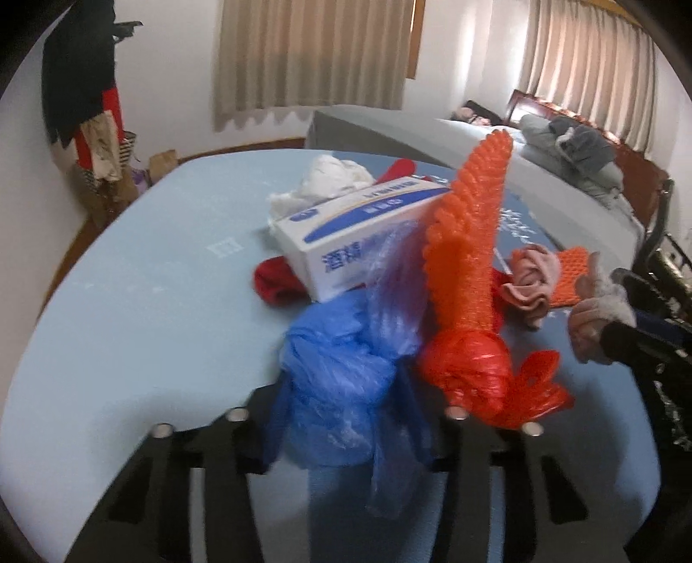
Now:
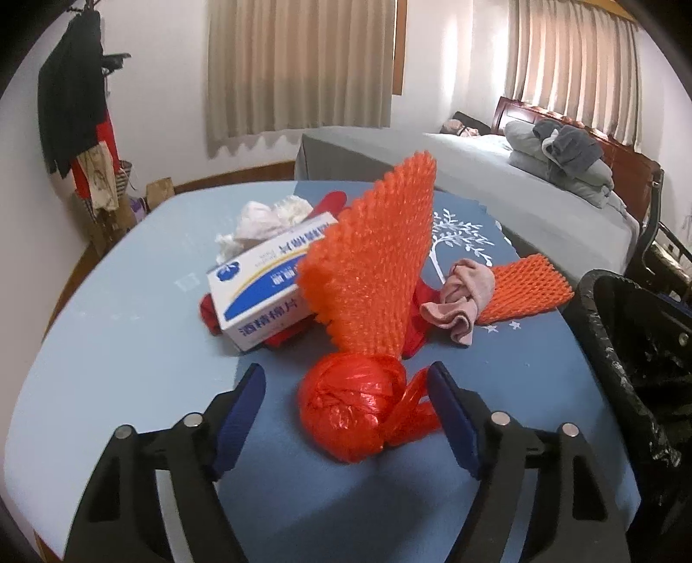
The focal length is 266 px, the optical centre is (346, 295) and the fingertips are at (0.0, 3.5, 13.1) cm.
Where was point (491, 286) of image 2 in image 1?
[556, 272]
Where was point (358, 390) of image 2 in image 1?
[485, 372]
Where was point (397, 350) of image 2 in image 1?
[490, 330]
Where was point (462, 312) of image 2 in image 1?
[544, 295]
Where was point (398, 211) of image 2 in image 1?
[489, 189]
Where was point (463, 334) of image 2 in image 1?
[539, 317]
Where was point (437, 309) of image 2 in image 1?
[516, 291]
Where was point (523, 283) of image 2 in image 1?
[571, 273]
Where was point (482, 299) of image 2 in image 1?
[553, 284]
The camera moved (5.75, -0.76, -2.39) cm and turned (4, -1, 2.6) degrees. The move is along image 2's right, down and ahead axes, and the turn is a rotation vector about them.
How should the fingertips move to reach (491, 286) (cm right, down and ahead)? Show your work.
In image 1: (556, 272)
Lens distortion: too large to triangulate
Depth ~ 18.3 cm
Right of the camera ~ 11.3 cm
Down from the camera ~ -0.7 cm
From the fingertips = (right, down, depth) - fingertips = (11.3, -0.7, 18.3) - (0.0, 3.5, 13.1) = (11.3, -4.2, 5.2) cm
Is that point where the fingertips would close? no
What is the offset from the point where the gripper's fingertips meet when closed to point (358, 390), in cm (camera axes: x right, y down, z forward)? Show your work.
In image 1: (485, 372)
Lens distortion: too large to triangulate
Depth ~ 11.4 cm
Right of the camera ~ 0.5 cm
Down from the camera ~ 4.3 cm
From the fingertips = (right, down, depth) - fingertips = (0.5, 4.3, 11.4) - (0.0, 3.5, 13.1) = (0.5, 0.8, -1.7) cm
Is that point where the fingertips would close? yes
